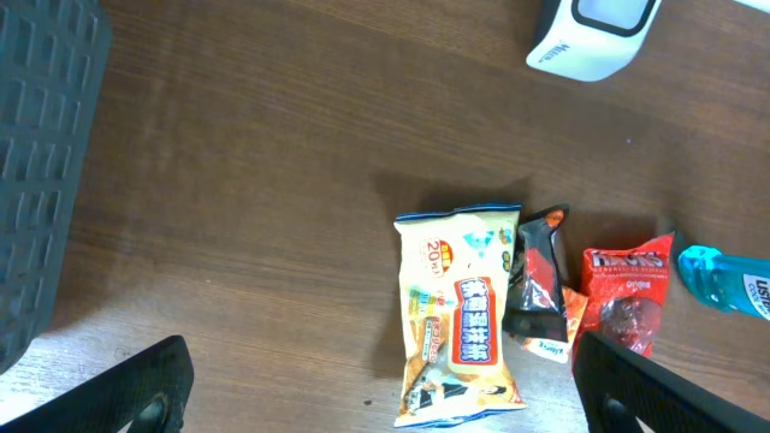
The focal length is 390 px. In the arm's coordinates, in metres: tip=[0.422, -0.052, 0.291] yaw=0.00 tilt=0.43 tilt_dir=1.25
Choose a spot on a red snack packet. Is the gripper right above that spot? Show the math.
Red snack packet: at (623, 274)
Going straight down, the gripper lands at: (341, 236)
Error right in the picture ~ 0.289 m
Error up in the picture ~ -0.037 m
Picture right, in the arm's axes = (cos(yaw), sin(yaw)) = (cos(0.00), sin(0.00)) = (1.000, 0.000)
Picture up, in the arm's axes = (-sin(yaw), cos(yaw)) = (0.000, 1.000)
Move = error right * picture right + error up * picture up = 0.289 * (1.000, 0.000) + (-0.037) * (0.000, 1.000) = (0.289, -0.037) m
Target = tip + move = (0.422, -0.052) + (0.289, -0.037) = (0.711, -0.089) m
Distance to move = sqrt(0.289**2 + (-0.037)**2) = 0.291 m
Lined up (within 0.02 m)? 0.291 >= 0.02, so no
